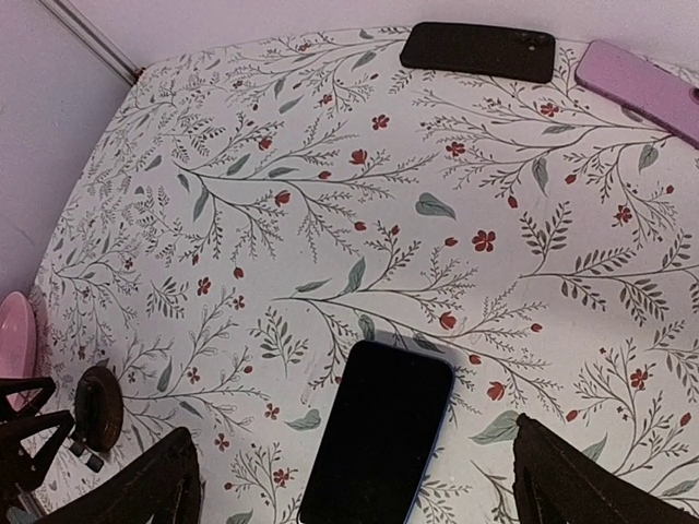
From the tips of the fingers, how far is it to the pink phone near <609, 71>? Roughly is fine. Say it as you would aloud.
Thirty-five centimetres
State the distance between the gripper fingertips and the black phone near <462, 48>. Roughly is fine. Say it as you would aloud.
Thirty-four centimetres
